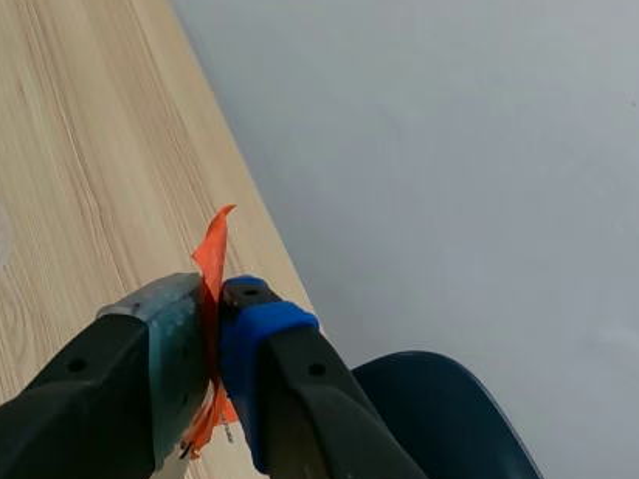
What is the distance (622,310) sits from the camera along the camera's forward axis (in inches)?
47.86

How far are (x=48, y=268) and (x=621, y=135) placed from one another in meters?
0.870

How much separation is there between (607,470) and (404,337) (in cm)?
74.2

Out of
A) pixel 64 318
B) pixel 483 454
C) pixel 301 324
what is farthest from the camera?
pixel 483 454

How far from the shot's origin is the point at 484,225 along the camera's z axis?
1103 millimetres

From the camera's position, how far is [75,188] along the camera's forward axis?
0.531 meters

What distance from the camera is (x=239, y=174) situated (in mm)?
703

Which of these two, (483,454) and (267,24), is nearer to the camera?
(483,454)

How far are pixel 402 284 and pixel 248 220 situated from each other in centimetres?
60.6

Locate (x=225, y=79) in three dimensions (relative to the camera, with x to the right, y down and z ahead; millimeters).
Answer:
(-148, -248, 959)

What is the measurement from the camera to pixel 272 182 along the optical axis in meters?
1.073

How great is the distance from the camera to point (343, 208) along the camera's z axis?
109.8 centimetres

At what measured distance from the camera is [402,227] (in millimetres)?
1117

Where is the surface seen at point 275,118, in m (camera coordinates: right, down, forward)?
(-0.073, -0.194, 0.996)

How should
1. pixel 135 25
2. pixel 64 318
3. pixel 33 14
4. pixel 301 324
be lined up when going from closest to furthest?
pixel 301 324 → pixel 64 318 → pixel 33 14 → pixel 135 25

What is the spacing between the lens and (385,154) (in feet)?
3.370

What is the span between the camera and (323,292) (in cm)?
123.5

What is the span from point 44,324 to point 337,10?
2.097 ft

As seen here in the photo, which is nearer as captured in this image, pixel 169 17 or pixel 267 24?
pixel 169 17

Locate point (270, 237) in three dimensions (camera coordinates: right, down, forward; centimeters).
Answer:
(-5.5, -0.1, 67.0)

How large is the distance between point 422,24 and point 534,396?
905 mm

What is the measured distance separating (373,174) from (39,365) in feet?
2.407

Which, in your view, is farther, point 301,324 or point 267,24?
point 267,24
